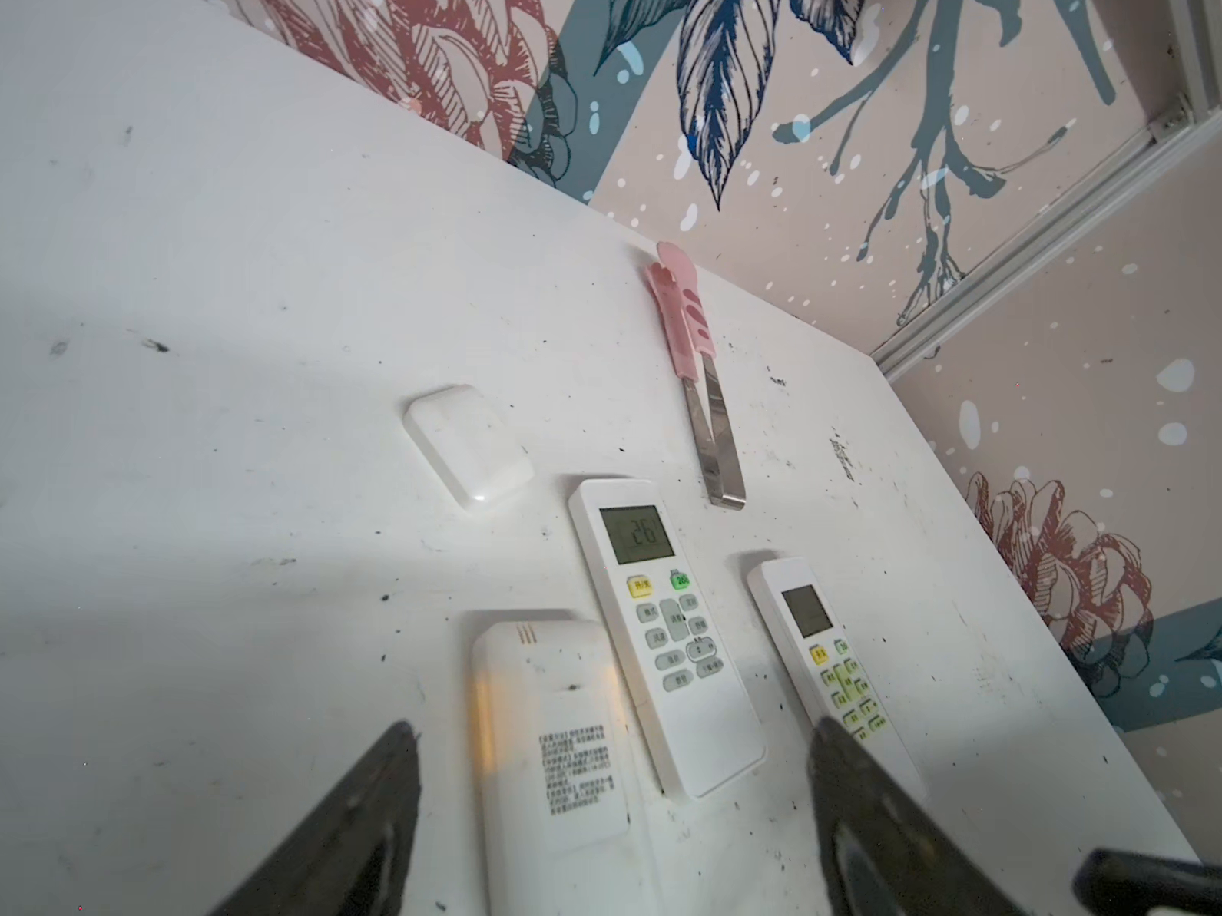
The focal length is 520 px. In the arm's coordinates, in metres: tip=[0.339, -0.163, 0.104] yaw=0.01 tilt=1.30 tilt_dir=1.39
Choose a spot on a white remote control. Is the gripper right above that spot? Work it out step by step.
White remote control: pixel (703, 730)
Going straight down, the gripper lands at: (419, 837)
Offset right in the image ≈ 0.101 m
Offset up in the image ≈ 0.040 m
Image right, in the arm's axes = (cos(yaw), sin(yaw)) = (cos(0.01), sin(0.01)) = (1.000, 0.010)
Image up, in the arm's axes = (-sin(yaw), cos(yaw)) = (-0.010, 1.000)
Move = offset right × image right + offset up × image up = 0.101 × (1.000, 0.010) + 0.040 × (-0.010, 1.000) = (0.101, 0.041) m
Goal = tip + move = (0.339, -0.163) + (0.101, 0.041) = (0.440, -0.122) m
Distance to move = √(0.101² + 0.041²) = 0.109 m
Lined up (within 0.02 m)? 0.109 ≥ 0.02, so no
